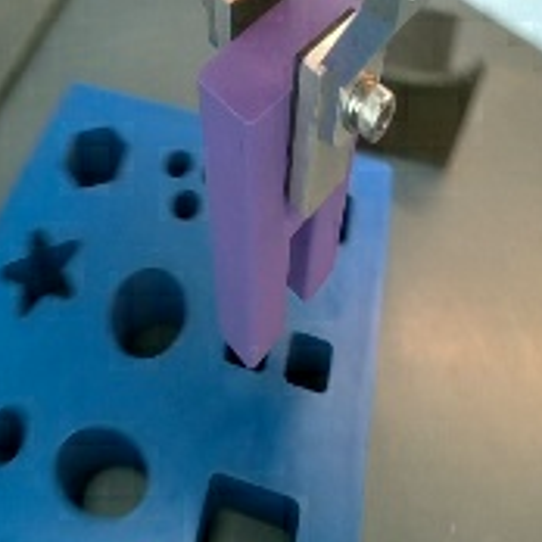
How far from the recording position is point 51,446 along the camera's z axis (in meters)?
0.232

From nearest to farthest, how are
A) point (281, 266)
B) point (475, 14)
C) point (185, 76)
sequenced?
point (281, 266) → point (185, 76) → point (475, 14)

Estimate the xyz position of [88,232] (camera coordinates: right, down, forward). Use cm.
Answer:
(-10.8, -1.7, 28.5)

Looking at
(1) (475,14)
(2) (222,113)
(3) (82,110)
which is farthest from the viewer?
(1) (475,14)

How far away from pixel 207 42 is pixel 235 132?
0.348m

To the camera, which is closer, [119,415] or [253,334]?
[253,334]

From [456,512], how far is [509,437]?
0.051 m

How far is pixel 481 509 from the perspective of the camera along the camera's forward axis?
28.1cm

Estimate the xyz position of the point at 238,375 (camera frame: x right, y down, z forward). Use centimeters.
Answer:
(-1.7, 4.0, 25.3)

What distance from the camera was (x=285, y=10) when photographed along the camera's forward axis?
138 mm

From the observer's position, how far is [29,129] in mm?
384

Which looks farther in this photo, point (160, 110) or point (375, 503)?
point (160, 110)

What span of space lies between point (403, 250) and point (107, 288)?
0.205 meters

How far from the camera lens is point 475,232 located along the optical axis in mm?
364

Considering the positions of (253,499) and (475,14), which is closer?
(253,499)

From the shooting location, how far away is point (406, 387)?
1.016 feet

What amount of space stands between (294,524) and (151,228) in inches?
5.79

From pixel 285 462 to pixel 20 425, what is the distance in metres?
0.137

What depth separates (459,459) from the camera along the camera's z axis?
293 mm

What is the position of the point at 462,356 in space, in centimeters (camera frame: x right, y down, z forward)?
(12.3, 4.1, 32.1)

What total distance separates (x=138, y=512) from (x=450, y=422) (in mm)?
187

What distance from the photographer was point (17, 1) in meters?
0.421

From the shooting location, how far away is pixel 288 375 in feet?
0.961
